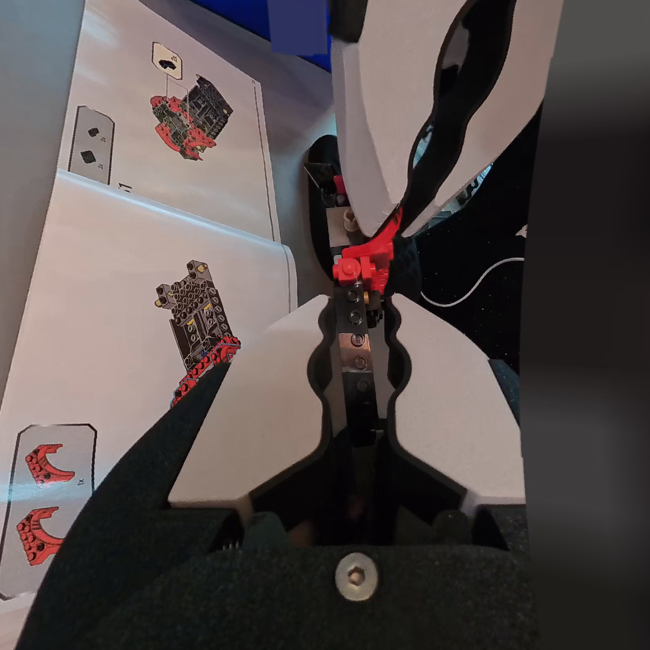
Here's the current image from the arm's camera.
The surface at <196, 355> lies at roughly 0.20 meters from the camera.
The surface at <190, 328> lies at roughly 0.20 meters from the camera.
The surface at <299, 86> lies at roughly 0.39 meters from the camera.
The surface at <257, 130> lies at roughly 0.31 meters from the camera.
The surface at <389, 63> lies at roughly 0.09 meters from the camera.
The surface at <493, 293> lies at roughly 0.29 meters from the camera.
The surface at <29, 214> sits 0.18 meters from the camera.
